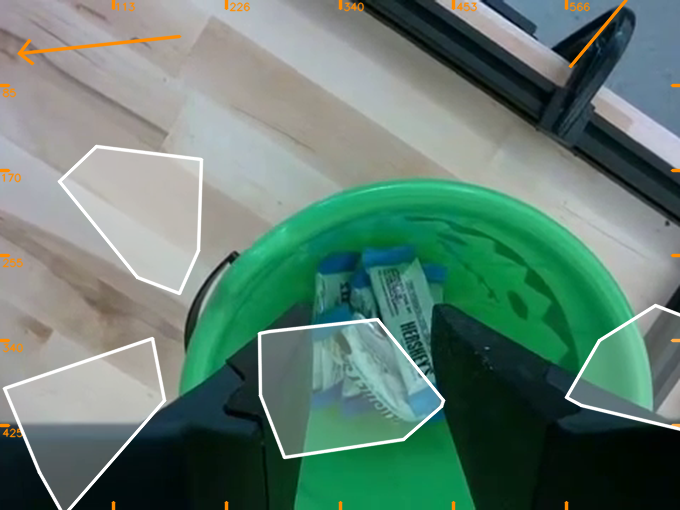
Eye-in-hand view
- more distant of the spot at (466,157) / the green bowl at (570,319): The spot at (466,157).
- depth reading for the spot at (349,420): 276 mm.
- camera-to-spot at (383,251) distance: 265 mm.
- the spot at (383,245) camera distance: 267 mm.
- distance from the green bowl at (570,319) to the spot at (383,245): 111 mm.
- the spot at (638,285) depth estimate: 293 mm.
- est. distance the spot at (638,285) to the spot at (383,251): 170 mm.
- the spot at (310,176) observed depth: 284 mm.
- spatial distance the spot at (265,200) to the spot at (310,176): 32 mm.
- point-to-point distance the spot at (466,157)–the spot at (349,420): 175 mm.
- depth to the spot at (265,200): 285 mm.
